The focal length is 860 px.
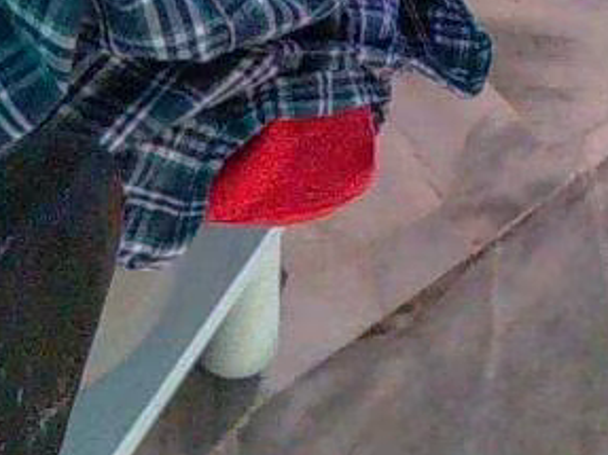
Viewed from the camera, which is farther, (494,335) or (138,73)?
(494,335)

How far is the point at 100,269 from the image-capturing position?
0.317 ft

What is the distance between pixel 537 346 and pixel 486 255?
114 mm

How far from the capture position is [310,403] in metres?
0.849

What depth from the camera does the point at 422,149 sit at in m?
1.027

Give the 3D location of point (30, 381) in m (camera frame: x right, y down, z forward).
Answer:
(-0.024, 0.014, 0.079)

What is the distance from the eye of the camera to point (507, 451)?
0.865 meters

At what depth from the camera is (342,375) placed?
0.870m

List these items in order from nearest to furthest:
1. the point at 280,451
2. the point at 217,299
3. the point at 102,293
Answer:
the point at 102,293, the point at 217,299, the point at 280,451

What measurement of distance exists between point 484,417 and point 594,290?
0.712 feet

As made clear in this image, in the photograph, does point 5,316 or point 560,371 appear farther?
point 560,371

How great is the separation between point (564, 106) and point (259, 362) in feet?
1.822

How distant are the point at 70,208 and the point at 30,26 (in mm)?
107

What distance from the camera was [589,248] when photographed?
100.8 centimetres

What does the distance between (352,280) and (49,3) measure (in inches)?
29.98

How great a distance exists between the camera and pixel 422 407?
871mm

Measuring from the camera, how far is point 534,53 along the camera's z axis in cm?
115.1

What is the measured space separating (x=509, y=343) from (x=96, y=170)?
0.876 meters

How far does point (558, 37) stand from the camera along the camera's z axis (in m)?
1.177

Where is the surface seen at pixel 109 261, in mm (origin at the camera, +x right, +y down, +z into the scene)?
(-22, 4, 101)

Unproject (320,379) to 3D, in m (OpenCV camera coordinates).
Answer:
(0.017, 0.148, 0.863)

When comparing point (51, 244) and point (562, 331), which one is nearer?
point (51, 244)

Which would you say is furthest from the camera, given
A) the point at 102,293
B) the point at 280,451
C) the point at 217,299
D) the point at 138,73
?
the point at 280,451
